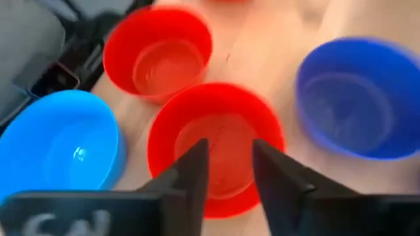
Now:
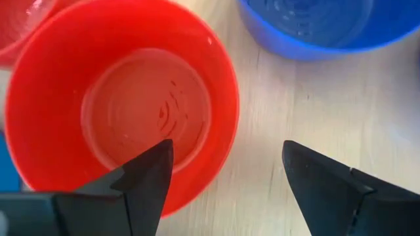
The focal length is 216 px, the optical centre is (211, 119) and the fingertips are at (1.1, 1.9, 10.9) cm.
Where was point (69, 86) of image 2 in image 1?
[180, 121]
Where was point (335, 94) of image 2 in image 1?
[352, 181]
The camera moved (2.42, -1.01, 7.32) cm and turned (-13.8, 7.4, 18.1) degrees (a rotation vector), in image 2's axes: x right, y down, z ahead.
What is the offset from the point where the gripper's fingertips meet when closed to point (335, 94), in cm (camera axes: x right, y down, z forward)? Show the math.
Same point in image 1: (352, 181)
Lens distortion: small, but the point shifts too little to triangulate reliably
Depth: about 17.7 cm
Right of the camera = (x - centre x) * depth / focal length = (335 - 211) * 17.7 / 216 = 10.2 cm
Down from the camera = (y - centre y) * depth / focal length = (94 - 119) * 17.7 / 216 = -2.0 cm
From the fingertips = (right, down, depth) - fingertips = (10.2, -2.0, 17.7) - (1.1, 1.9, 10.9) = (9.1, -3.9, 6.8) cm
Between the fingers? no
